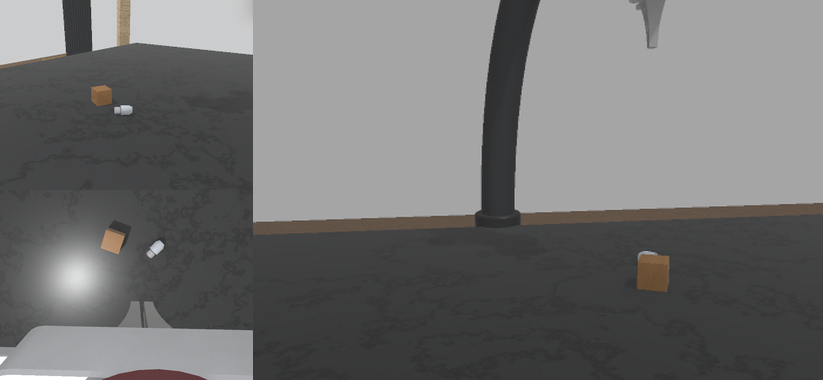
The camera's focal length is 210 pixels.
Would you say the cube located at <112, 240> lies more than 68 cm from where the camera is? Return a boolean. false
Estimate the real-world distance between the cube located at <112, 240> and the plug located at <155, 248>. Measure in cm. 8.6
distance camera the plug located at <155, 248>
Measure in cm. 41.1
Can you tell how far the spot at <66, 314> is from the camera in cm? 49.4
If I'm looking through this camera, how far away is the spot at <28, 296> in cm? 48.1
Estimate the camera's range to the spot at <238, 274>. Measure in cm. 44.4
